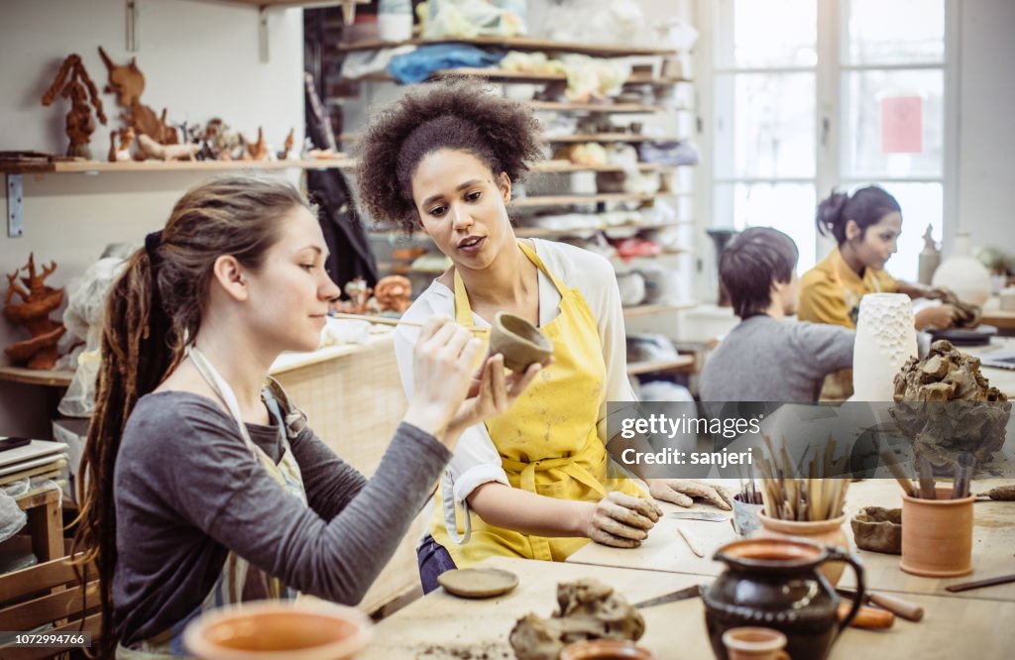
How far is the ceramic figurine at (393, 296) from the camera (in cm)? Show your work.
Endpoints: (373, 294), (412, 294)
Actual size ≈ 14.9 cm
Size in the image = 412 − 373 = 39 px
Focal length ≈ 1200 px
Depth = focal length × actual size ÷ size in the image = 1200 × 14.9 ÷ 39 = 458.5 cm
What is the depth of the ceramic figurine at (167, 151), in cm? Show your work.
Endpoints: (135, 144), (196, 157)
Actual size ≈ 20.4 cm
Size in the image = √((196 − 135)² + (157 − 144)²) = 62 px
Depth = focal length × actual size ÷ size in the image = 1200 × 20.4 ÷ 62 = 394.8 cm
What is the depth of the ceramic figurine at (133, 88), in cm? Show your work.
Endpoints: (101, 46), (161, 144)
Actual size ≈ 38.7 cm
Size in the image = √((161 − 101)² + (144 − 46)²) = 115 px
Depth = focal length × actual size ÷ size in the image = 1200 × 38.7 ÷ 115 = 403.8 cm
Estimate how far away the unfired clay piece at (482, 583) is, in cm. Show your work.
Endpoints: (438, 582), (518, 582)
Actual size ≈ 11.7 cm
Size in the image = 518 − 438 = 80 px
Depth = focal length × actual size ÷ size in the image = 1200 × 11.7 ÷ 80 = 175.5 cm
